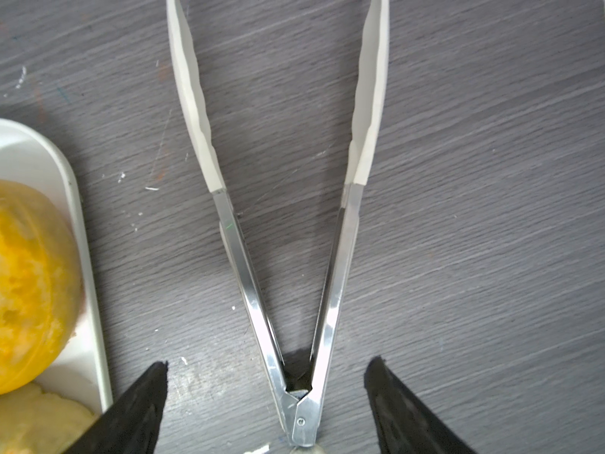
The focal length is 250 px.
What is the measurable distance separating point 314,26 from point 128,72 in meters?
0.106

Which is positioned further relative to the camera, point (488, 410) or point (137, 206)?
point (488, 410)

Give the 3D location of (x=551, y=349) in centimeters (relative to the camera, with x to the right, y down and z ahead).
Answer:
(15.6, 7.3, 18.3)

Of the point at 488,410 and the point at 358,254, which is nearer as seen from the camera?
the point at 358,254

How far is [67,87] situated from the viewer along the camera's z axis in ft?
0.409

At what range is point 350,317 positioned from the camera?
16.0cm

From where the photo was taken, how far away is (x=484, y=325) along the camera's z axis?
6.88 inches

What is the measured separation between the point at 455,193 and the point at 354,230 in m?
0.065

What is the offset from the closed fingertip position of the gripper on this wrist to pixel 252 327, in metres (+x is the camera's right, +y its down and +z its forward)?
(-0.017, 0.005, 0.055)

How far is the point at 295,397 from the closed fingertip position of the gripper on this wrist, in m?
0.075

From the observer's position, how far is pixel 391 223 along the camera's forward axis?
161 millimetres

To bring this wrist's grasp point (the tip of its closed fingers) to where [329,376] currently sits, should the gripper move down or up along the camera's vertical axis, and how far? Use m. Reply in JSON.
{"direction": "down", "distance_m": 0.036}

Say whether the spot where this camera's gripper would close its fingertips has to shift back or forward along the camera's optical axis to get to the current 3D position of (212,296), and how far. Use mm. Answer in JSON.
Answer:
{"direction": "forward", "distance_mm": 52}

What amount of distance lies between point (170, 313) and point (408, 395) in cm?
12.7

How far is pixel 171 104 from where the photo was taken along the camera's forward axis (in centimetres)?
13.5

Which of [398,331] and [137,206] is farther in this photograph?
[398,331]

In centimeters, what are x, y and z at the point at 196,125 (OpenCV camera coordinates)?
(-5.7, -5.1, 12.8)

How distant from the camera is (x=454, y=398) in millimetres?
175

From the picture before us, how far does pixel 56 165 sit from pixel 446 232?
0.227 m

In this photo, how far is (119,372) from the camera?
0.454ft

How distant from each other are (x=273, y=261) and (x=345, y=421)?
0.107 m

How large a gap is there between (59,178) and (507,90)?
0.260 meters

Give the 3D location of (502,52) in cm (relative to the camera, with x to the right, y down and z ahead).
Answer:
(11.3, -9.4, 16.5)

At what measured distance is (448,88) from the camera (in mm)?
161

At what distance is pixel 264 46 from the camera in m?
0.141
